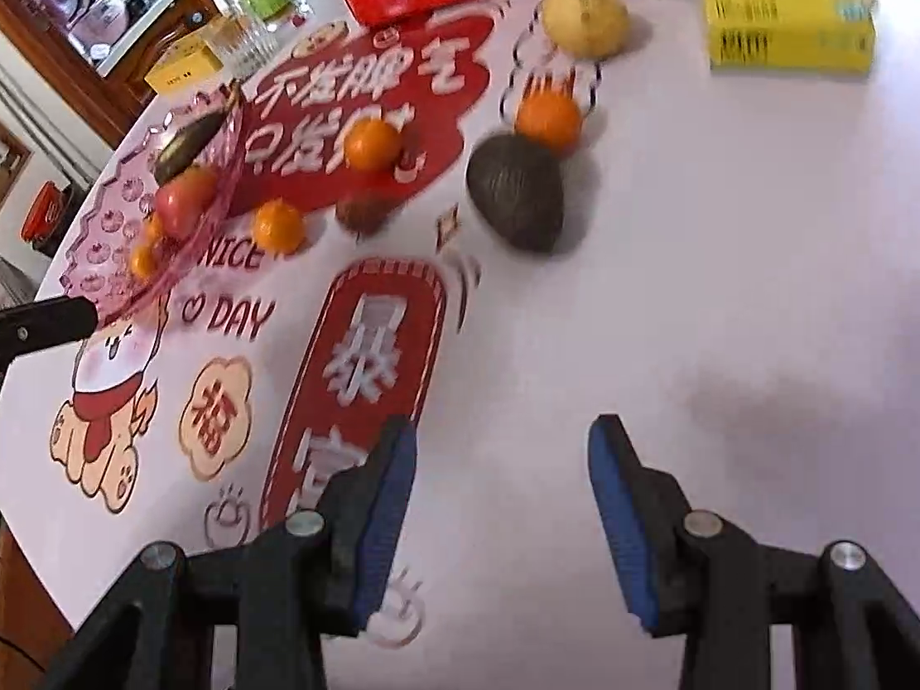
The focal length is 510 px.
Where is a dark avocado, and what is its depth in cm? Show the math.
Position in the image: (515, 182)
Opposite edges: (515, 133), (515, 247)
Apparent span = 247 - 133 = 114 px
Physical span ≈ 6.5 cm
Depth = focal length · physical span / apparent span = 510 · 6.5 / 114 = 29.1 cm
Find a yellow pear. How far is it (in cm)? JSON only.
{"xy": [584, 21], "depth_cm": 32.7}
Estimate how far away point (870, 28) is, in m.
0.250
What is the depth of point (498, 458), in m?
0.248
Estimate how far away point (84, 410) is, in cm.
37.0
